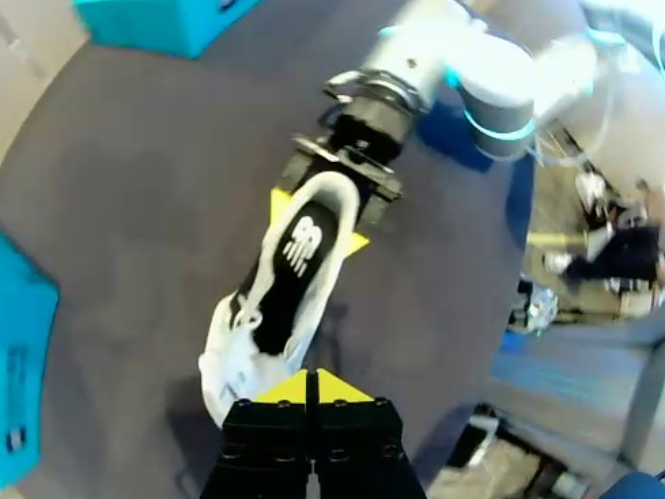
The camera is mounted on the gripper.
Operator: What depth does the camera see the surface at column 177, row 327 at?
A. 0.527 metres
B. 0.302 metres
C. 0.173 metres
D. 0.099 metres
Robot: B
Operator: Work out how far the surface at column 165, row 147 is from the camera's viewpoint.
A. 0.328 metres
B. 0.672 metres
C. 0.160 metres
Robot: A
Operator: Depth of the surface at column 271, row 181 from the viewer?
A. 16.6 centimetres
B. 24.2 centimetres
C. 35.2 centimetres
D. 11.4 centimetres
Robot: C
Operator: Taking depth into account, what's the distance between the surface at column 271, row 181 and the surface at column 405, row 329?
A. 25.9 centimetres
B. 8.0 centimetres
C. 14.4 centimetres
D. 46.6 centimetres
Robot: A
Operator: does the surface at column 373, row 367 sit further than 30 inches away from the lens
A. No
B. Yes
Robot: A
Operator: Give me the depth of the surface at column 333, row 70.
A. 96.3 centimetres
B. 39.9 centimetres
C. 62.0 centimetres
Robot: B
